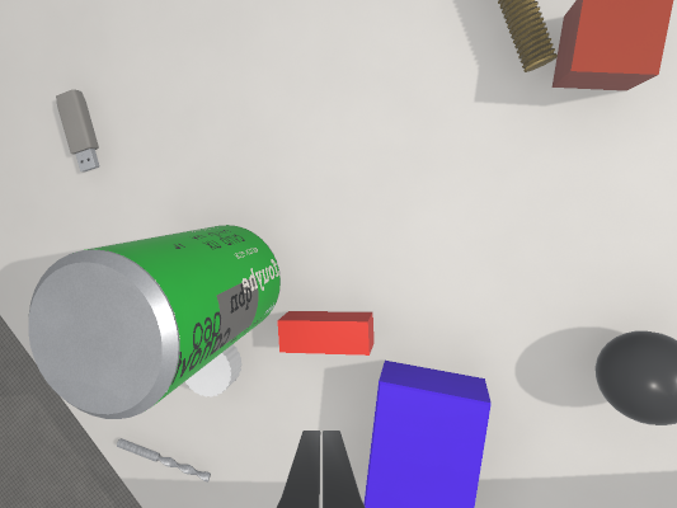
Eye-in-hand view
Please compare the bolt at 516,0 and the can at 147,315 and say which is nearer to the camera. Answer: the can
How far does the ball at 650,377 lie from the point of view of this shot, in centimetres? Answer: 20.7 centimetres
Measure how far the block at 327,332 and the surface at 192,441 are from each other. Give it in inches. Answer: 5.3 inches
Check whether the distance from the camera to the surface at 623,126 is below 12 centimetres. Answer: no
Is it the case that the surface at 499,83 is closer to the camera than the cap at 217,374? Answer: yes
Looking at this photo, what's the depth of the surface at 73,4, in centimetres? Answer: 28.1 centimetres
